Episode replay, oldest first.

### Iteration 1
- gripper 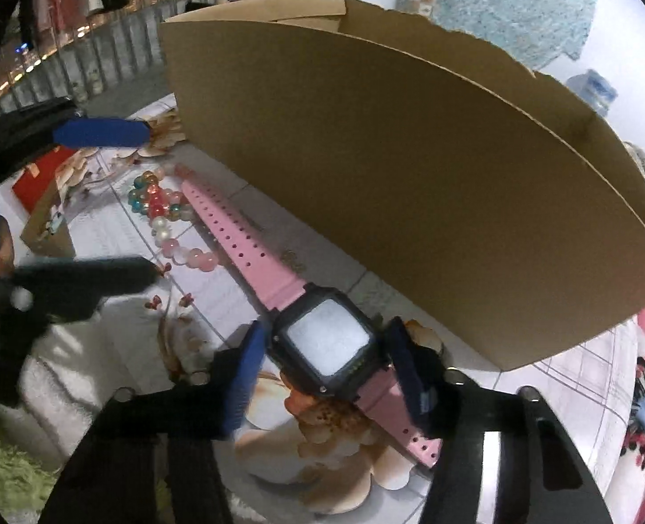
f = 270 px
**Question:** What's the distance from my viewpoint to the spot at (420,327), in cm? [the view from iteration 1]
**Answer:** about 13.3cm

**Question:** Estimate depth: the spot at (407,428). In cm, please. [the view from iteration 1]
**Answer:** about 10.0cm


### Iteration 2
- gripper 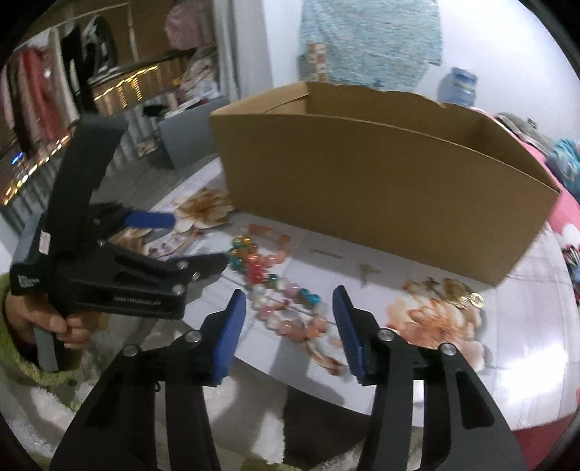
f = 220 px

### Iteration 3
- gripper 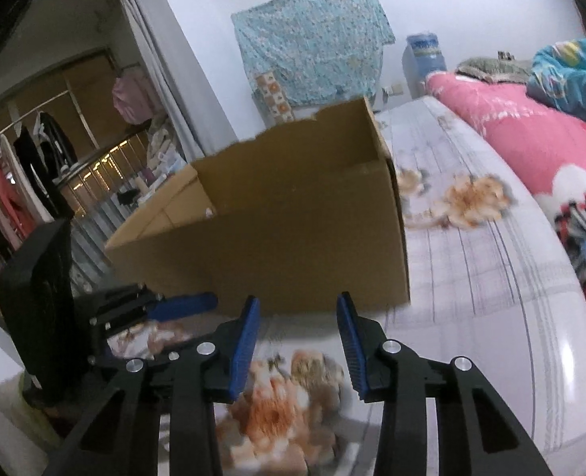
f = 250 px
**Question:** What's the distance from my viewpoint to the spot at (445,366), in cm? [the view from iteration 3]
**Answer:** about 6.4cm

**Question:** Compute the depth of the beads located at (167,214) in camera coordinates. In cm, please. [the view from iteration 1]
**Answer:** about 15.2cm

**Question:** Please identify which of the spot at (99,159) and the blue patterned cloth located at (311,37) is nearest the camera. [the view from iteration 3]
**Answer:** the blue patterned cloth located at (311,37)

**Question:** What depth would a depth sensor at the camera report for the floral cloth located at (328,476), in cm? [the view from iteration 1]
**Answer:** about 9.3cm

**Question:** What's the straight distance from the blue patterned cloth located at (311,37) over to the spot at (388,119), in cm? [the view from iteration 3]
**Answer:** about 171.0cm

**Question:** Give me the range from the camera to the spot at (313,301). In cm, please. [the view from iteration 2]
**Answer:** about 15.5cm

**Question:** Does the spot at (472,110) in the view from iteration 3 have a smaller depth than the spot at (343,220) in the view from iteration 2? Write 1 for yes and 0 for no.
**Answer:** 0

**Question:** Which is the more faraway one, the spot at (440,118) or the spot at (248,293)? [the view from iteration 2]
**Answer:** the spot at (440,118)

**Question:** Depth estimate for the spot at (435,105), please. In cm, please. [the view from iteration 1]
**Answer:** about 6.1cm

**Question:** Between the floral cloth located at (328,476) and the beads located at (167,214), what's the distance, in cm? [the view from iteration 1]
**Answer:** about 17.1cm

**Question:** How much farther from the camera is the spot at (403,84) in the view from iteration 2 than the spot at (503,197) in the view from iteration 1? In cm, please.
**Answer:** 138.6cm

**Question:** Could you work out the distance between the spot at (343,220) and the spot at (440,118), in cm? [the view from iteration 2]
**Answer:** about 24.1cm

